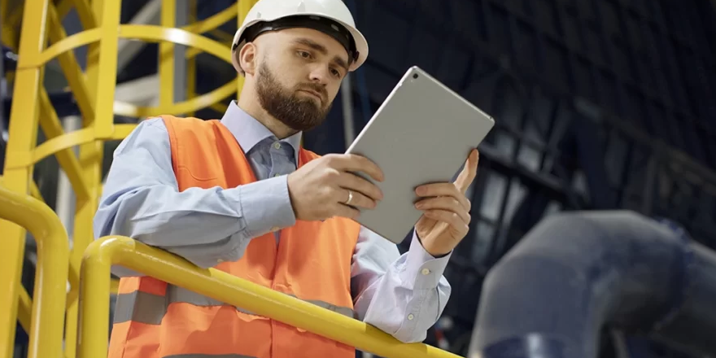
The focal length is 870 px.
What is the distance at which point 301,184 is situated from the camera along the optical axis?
2.25 metres

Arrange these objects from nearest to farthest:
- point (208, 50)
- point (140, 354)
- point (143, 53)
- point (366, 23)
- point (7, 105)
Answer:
point (140, 354), point (208, 50), point (7, 105), point (143, 53), point (366, 23)

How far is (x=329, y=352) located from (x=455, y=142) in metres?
0.72

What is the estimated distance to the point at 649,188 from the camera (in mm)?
13944

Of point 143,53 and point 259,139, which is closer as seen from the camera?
point 259,139

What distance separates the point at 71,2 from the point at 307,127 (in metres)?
3.88

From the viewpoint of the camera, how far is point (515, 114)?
1478cm

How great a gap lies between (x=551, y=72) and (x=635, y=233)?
7423 millimetres

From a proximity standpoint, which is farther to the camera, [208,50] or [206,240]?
[208,50]

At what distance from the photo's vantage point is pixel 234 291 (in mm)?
2319

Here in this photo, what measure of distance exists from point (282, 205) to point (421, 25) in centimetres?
1197

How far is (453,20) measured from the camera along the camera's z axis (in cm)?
1452

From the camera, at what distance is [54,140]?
4.56 meters

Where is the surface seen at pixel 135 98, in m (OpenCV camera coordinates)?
(-2.33, -0.85, 9.13)

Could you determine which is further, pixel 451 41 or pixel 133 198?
pixel 451 41

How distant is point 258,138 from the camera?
2.72 meters

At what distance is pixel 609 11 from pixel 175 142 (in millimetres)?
17032

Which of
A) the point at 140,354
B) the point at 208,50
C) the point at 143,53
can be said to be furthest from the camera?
the point at 143,53

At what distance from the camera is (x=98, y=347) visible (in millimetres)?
2051

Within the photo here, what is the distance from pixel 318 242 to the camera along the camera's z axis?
265cm

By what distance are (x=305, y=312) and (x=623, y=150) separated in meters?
14.2

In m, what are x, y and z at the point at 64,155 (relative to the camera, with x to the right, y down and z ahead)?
(-1.56, -0.12, 4.64)

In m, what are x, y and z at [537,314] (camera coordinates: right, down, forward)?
(1.60, 1.21, 7.79)
